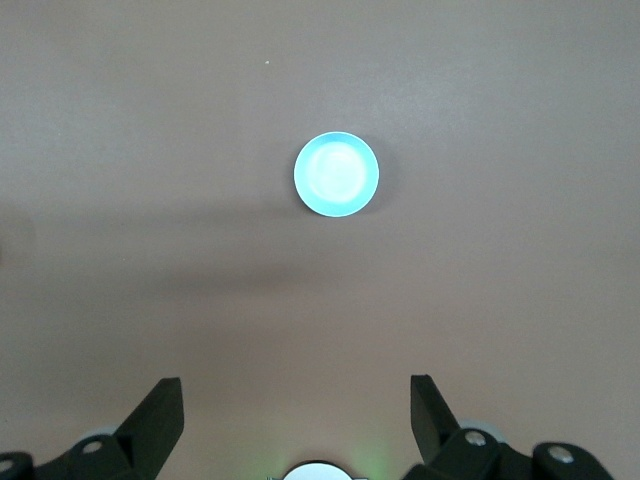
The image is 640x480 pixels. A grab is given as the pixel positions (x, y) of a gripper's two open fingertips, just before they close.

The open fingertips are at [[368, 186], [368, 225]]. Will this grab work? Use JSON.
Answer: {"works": false, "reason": "finger_hits_object"}

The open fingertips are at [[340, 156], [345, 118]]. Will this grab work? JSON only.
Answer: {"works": true}

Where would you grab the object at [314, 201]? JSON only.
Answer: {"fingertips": [[339, 192], [361, 216]]}

